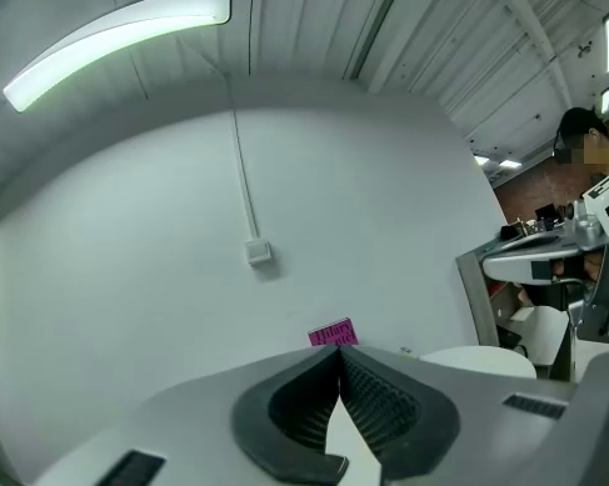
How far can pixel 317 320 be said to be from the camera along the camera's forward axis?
67.1 cm

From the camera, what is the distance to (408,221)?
2.825 ft

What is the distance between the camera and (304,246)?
2.463 feet

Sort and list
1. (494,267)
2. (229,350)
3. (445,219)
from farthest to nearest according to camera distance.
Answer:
(445,219), (229,350), (494,267)

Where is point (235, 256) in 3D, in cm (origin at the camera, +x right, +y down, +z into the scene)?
(-26.1, 5.0, 70.4)

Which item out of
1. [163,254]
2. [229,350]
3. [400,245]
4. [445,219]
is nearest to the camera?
[229,350]

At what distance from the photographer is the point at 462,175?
107.5cm

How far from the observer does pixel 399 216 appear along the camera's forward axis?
0.86 meters

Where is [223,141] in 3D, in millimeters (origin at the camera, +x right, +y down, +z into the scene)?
(-405, -492, 848)

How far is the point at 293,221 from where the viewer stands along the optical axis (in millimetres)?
775

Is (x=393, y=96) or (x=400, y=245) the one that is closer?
(x=400, y=245)

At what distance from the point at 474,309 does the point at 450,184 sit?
82.7cm

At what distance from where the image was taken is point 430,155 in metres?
1.06

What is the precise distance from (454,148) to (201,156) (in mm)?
1768

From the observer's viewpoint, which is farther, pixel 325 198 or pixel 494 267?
pixel 325 198

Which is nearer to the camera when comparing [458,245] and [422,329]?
[422,329]

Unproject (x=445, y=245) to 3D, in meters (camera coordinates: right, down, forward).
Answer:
(0.775, 0.005, 0.861)

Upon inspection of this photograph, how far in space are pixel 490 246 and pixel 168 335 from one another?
1.82 m

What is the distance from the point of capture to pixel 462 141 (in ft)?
4.04

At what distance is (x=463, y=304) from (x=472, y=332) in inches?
7.39

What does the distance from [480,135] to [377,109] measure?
7.285 feet

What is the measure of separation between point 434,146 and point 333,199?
1.00 m

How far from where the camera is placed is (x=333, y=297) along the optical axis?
704 millimetres
